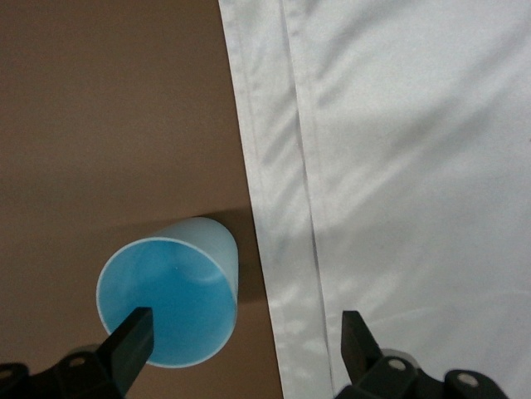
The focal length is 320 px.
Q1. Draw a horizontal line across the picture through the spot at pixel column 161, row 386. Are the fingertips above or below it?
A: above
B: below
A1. A: above

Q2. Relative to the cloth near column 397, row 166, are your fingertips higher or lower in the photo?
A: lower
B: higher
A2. A: lower

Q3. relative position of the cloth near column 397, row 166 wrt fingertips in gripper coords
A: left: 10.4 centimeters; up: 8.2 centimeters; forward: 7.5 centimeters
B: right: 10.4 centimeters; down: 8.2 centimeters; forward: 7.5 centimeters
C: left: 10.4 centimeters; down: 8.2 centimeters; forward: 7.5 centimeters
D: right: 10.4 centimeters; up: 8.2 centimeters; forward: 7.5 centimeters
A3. D: right: 10.4 centimeters; up: 8.2 centimeters; forward: 7.5 centimeters

